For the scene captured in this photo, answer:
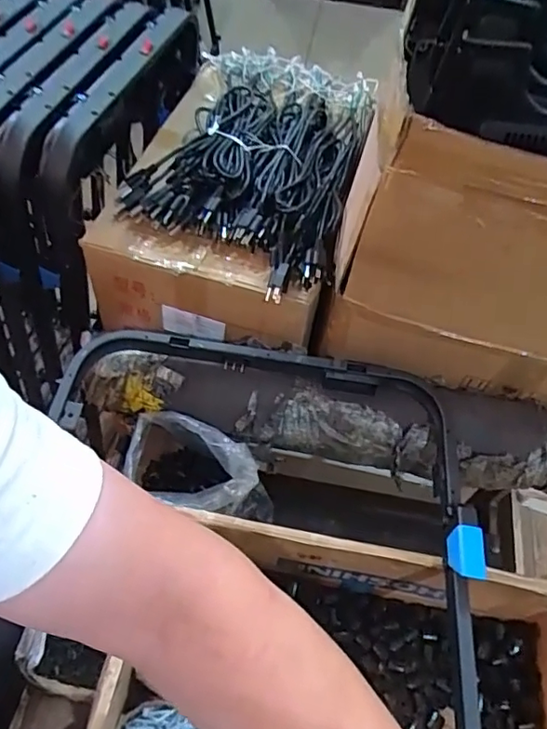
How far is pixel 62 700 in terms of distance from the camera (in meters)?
0.71

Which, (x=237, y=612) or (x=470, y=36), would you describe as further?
(x=470, y=36)

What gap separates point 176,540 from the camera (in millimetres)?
331

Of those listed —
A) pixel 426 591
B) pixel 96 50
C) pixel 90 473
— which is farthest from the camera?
pixel 96 50

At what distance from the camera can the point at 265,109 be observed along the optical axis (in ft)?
3.19

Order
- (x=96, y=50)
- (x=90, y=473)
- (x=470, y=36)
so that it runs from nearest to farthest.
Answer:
(x=90, y=473) → (x=470, y=36) → (x=96, y=50)

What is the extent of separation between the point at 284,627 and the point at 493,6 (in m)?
0.49

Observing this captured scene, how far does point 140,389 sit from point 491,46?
56.3 centimetres

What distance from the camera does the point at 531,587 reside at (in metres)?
0.64

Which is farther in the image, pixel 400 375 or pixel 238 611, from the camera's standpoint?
pixel 400 375

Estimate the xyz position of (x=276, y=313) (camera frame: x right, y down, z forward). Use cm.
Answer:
(0.5, -7.0, 77.4)

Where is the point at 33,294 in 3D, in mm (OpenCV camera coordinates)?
(-387, -114, 900)

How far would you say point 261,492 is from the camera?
2.777 feet

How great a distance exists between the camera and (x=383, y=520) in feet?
2.90

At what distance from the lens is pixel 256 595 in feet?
1.11

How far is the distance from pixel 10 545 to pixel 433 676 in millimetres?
650

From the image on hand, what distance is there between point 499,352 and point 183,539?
52.7cm

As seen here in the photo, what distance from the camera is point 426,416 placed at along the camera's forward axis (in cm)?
74.0

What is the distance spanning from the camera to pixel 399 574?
26.99 inches

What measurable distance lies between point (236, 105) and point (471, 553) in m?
0.79

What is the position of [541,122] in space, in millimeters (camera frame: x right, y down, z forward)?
(234, -211, 485)

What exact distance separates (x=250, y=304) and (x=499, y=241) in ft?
1.09
